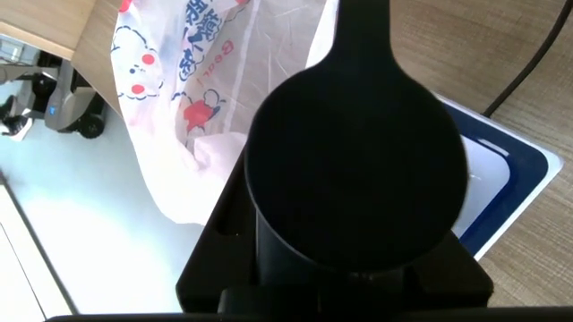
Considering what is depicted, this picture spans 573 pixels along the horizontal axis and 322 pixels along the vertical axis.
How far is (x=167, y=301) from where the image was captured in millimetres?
1268

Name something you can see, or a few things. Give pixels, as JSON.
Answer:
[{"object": "scanner", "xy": [506, 198]}, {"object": "bag", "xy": [184, 108]}]

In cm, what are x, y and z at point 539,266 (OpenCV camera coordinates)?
(17.4, 7.2, 19.6)

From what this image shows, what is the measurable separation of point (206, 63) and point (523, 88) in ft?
1.034

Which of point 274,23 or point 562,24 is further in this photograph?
point 274,23

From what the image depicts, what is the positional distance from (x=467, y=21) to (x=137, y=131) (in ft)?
0.986

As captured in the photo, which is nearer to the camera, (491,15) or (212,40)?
(491,15)

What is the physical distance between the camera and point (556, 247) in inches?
7.58

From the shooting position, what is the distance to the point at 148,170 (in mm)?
292

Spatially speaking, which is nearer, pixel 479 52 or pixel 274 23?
pixel 479 52

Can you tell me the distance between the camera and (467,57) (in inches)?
8.82

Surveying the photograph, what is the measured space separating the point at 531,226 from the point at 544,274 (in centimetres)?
3.1

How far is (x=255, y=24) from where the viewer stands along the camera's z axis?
0.329 metres

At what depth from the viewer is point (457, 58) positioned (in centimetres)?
22.8

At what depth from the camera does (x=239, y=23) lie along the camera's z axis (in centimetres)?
34.1

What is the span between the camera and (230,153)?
31.1 centimetres

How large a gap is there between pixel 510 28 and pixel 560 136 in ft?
0.280

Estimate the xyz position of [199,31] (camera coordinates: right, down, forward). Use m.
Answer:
(-0.100, -0.154, 0.349)
